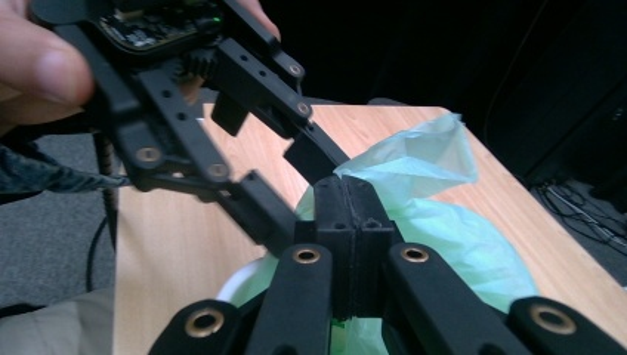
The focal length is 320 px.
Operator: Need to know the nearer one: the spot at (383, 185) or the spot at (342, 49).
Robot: the spot at (383, 185)
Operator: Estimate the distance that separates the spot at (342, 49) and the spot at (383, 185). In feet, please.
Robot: 4.2 feet
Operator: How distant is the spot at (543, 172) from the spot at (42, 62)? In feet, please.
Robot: 6.0 feet
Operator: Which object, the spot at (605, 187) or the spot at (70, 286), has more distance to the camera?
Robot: the spot at (605, 187)
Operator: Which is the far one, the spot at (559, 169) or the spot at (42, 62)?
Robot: the spot at (559, 169)
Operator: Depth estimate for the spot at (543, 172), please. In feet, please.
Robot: 5.0 feet
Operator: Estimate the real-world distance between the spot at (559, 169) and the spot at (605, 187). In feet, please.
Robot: 1.6 feet
